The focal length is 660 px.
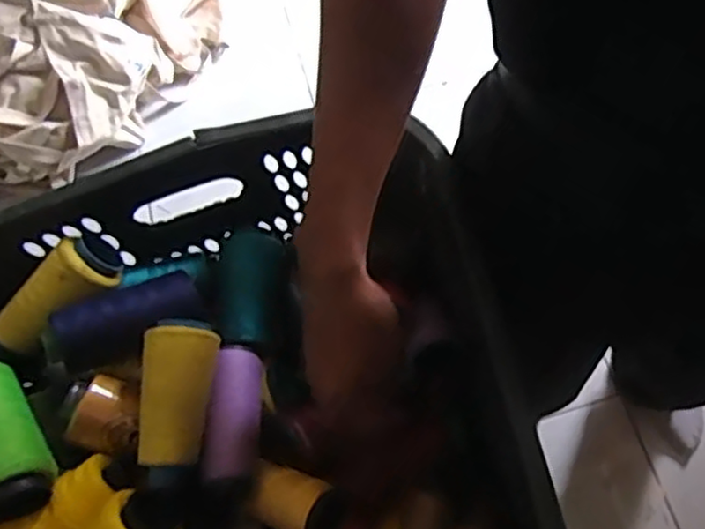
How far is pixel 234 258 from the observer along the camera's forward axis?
1.932ft

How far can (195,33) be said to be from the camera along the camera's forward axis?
1.556 meters

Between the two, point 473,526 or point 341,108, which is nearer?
point 341,108

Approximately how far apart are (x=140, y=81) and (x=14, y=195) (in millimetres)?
344

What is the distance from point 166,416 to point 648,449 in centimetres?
96.7

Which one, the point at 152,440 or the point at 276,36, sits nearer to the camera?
the point at 152,440

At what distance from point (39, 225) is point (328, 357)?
0.891 ft

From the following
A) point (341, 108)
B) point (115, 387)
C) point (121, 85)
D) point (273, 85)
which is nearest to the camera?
point (341, 108)

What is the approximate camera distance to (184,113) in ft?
5.128

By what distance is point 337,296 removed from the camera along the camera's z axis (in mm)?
420

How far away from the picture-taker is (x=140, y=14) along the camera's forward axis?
4.816 feet

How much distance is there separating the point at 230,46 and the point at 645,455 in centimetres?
126.5

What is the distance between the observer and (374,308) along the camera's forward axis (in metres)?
0.432

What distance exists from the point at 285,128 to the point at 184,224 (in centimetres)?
13.5

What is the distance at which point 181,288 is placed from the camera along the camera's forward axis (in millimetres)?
553

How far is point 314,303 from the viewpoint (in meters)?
0.421

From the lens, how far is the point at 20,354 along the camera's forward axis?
572mm

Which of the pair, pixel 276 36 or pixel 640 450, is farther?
pixel 276 36

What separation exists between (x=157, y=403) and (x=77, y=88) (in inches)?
39.45

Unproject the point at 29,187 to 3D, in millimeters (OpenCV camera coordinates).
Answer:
(-642, -154, 1428)

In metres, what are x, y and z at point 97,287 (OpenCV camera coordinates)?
(-0.196, 0.019, 0.545)

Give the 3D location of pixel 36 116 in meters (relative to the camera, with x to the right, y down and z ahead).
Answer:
(-0.588, -0.278, 1.340)

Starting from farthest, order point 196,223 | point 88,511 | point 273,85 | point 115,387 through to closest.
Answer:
1. point 273,85
2. point 196,223
3. point 115,387
4. point 88,511
